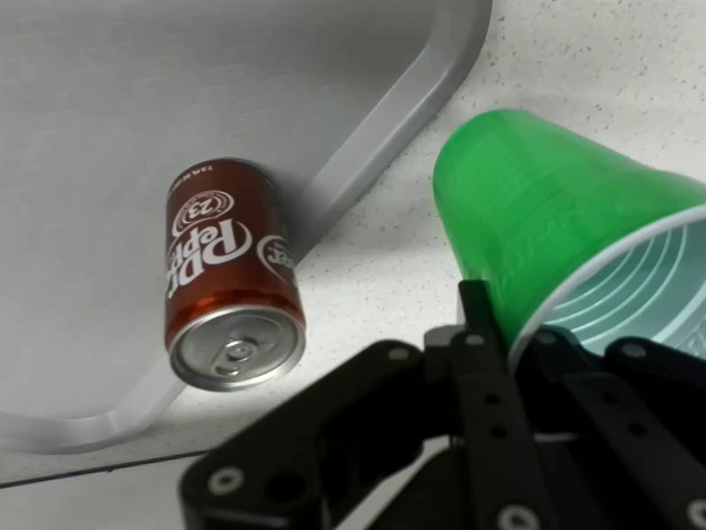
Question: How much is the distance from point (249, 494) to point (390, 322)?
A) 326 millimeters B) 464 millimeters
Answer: A) 326 millimeters

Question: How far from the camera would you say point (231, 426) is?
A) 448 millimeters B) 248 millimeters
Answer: A) 448 millimeters

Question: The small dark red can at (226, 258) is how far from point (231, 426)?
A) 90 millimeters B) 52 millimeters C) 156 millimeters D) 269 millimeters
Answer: D) 269 millimeters

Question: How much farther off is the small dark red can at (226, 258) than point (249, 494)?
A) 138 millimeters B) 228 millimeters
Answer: A) 138 millimeters

